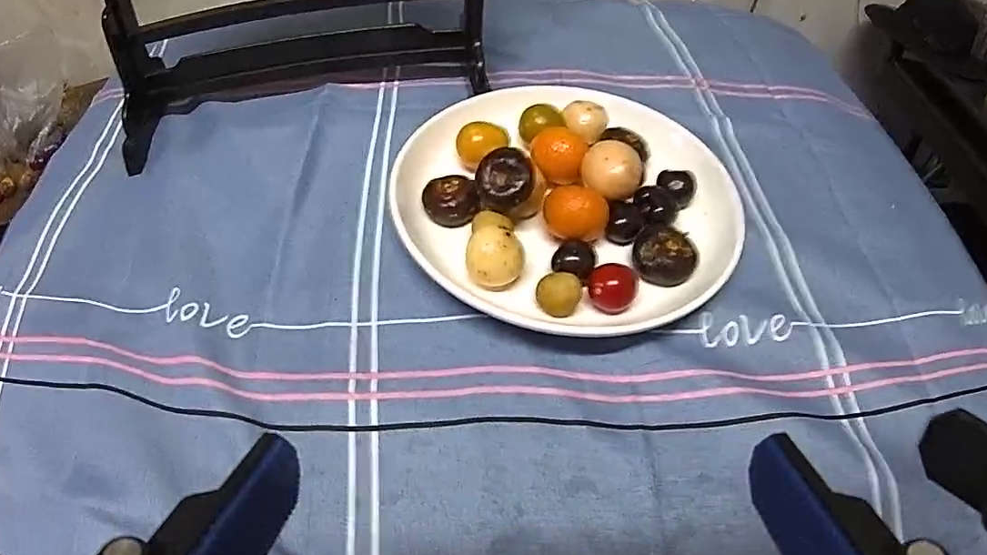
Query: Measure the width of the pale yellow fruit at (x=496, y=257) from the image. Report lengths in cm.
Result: 3.6 cm
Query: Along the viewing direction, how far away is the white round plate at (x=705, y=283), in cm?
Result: 35.6 cm
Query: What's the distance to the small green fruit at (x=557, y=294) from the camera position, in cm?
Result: 33.8 cm
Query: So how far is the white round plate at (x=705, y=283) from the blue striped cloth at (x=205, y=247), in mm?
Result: 361 mm
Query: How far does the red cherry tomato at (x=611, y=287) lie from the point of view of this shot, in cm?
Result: 34.1 cm
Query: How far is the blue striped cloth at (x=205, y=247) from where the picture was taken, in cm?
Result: 37.2 cm
